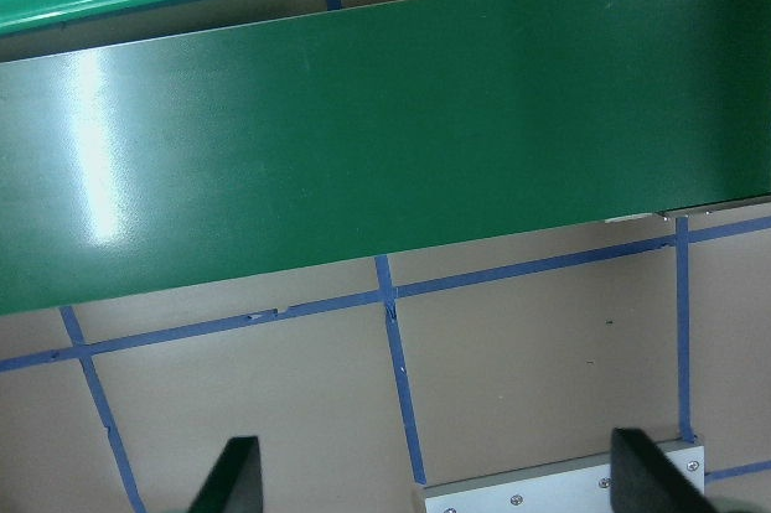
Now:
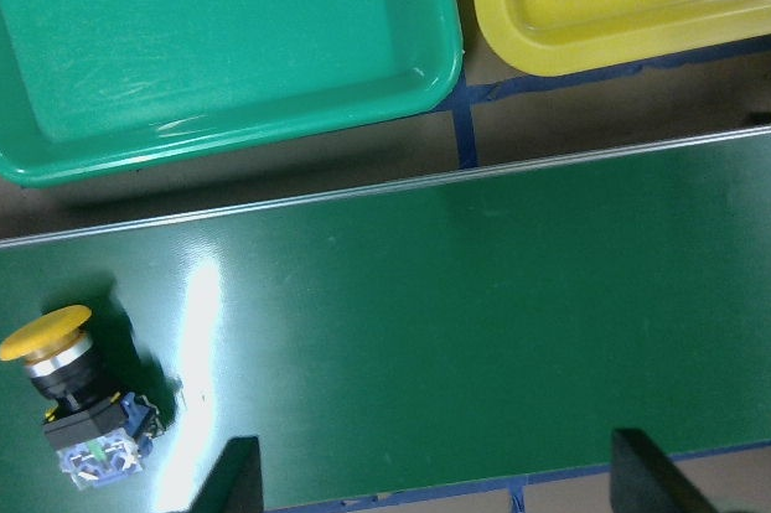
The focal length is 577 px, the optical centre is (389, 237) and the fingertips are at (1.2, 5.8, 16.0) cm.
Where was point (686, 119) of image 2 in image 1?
out of view
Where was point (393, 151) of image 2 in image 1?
[273, 12]
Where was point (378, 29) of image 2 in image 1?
out of view
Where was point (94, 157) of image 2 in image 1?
[25, 11]
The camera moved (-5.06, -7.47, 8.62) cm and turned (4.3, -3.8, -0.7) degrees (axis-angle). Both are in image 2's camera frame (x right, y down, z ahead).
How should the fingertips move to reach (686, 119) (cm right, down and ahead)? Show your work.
Same point in image 1: out of view, so can't triangulate
Depth by eye: about 31.0 cm
Right of the camera = (x - centre x) * depth / focal length = (686 - 389) * 31.0 / 577 = 16.0 cm
Down from the camera = (y - centre y) * depth / focal length = (119 - 237) * 31.0 / 577 = -6.3 cm
From the fingertips = (right, down, depth) - fingertips = (16.0, -6.3, 31.0) - (1.2, 5.8, 16.0) = (14.8, -12.1, 15.0) cm
Is that point where the fingertips would close? no
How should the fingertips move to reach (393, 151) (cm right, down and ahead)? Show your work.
Same point in image 1: (273, 12)
Lens distortion: small
Without the rotation = (273, 12) rotated by (-4.3, 3.8, 0.7) degrees = (317, 62)
Disparity in y = 62 - 151 = -89 px
Pixels from centre = 62 - 237 = -175 px
Depth = (focal length * move down - pixels from centre * move ahead) / disparity = (577 * (-7.47) - (-175) * 8.62) / (-89) = (-4310.19 - (-1508.5)) / (-89) = -2801.69 / (-89) = 31.5 cm
Right of the camera = (x - centre x) * depth / focal length = (393 - 389) * 31.5 / 577 = 0.2 cm
Down from the camera = (y - centre y) * depth / focal length = (151 - 237) * 31.5 / 577 = -4.7 cm
From the fingertips = (right, down, depth) - fingertips = (0.2, -4.7, 31.5) - (1.2, 5.8, 16.0) = (-1.0, -10.5, 15.5) cm
Is that point where the fingertips would close? no
